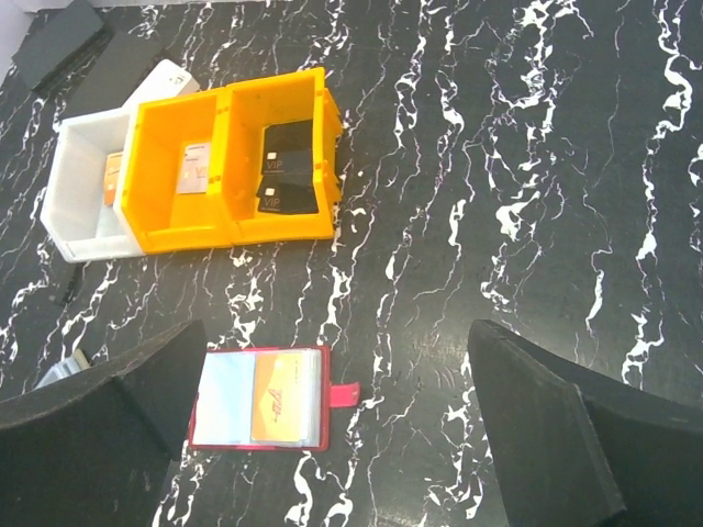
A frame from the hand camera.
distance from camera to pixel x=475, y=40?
566 mm
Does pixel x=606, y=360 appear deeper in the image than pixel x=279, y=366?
no
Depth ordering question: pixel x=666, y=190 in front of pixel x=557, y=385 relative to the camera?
no
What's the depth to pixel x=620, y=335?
427 mm
